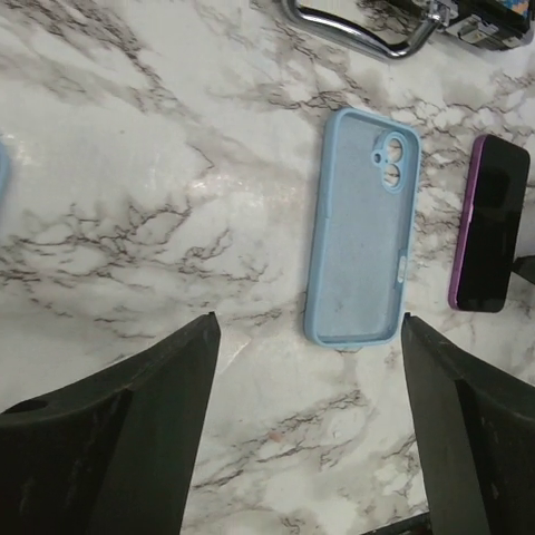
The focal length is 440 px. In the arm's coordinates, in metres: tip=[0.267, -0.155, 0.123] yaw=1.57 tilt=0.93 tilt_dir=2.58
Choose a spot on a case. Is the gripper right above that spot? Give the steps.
Case: pixel (359, 245)
Going straight down, the gripper lands at: (201, 287)
Error right in the image ≈ 0.107 m
Error up in the image ≈ 0.019 m
Image right, in the arm's axes = (cos(yaw), sin(yaw)) = (cos(1.57), sin(1.57)) = (0.001, 1.000)
Image up, in the arm's axes = (-sin(yaw), cos(yaw)) = (-1.000, 0.001)
Move = error right × image right + error up × image up = 0.107 × (0.001, 1.000) + 0.019 × (-1.000, 0.001) = (-0.019, 0.107) m
Goal = tip + move = (0.267, -0.155) + (-0.019, 0.107) = (0.248, -0.048) m
Distance to move = √((-0.019)² + 0.107²) = 0.109 m
Lined up (within 0.02 m)? 0.109 ≥ 0.02, so no
